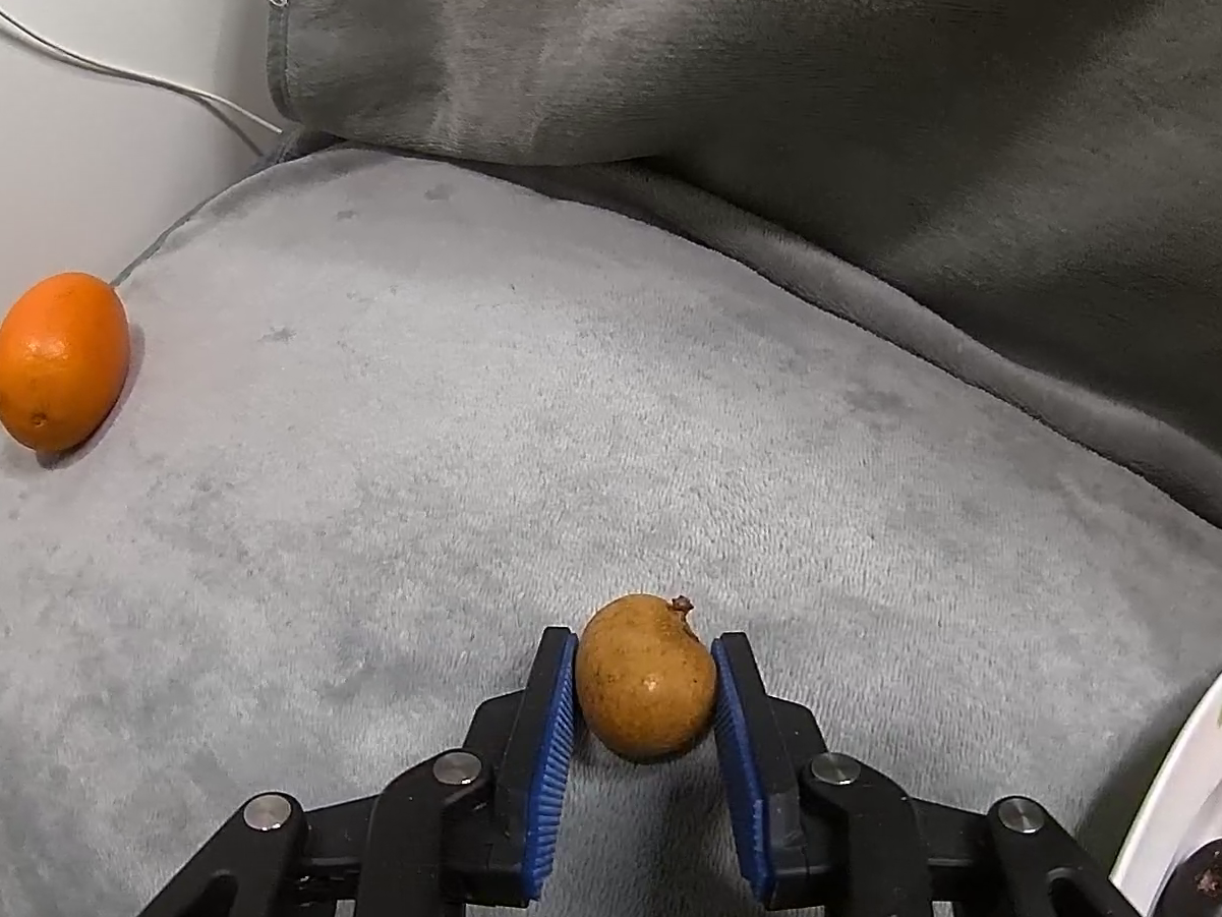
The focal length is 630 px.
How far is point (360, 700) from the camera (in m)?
0.122
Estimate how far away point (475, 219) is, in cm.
21.5
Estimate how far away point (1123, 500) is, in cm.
13.9
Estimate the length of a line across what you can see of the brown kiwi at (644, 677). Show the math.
Real span ≈ 3.0 cm
Endpoints: (617, 599), (672, 755)
Span in the image = sqrt((672 - 617)^2 + (755 - 599)^2) = 165 px
